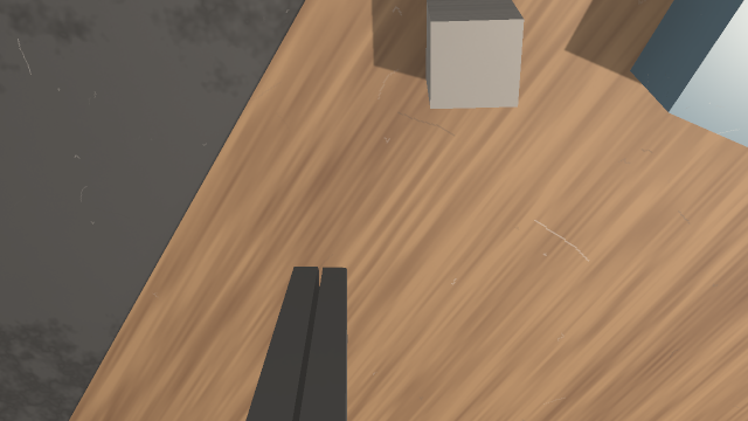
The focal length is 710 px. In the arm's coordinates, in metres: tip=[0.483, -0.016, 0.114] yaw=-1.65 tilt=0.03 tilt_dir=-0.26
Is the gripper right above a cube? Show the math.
Cube: pixel (473, 53)
Where the gripper would land: (354, 55)
Offset right in the image ≈ 0.036 m
Offset up in the image ≈ 0.010 m
Image right, in the arm's axes = (cos(yaw), sin(yaw)) = (cos(-1.65), sin(-1.65)) = (-0.079, -0.997)
Image up, in the arm's axes = (-sin(yaw), cos(yaw)) = (0.997, -0.079)
Move = offset right * image right + offset up * image up = 0.036 * (-0.079, -0.997) + 0.010 * (0.997, -0.079) = (0.007, -0.037) m
New position = tip + move = (0.483, -0.016) + (0.007, -0.037) = (0.490, -0.053) m
Length of the move = sqrt(0.007^2 + (-0.037)^2) = 0.038 m
Lined up (within 0.02 m)? 0.038 >= 0.02, so no
